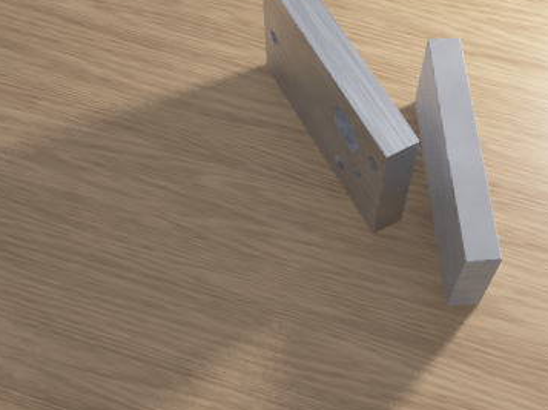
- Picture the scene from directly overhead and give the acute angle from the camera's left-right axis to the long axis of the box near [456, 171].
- 87°
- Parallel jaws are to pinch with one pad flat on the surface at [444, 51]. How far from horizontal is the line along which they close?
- 90°
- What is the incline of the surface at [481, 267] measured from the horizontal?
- 89°
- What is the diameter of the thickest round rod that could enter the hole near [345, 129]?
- 4 cm
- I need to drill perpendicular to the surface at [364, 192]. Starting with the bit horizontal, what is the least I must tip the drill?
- 0°
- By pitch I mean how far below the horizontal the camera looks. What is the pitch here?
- 64°
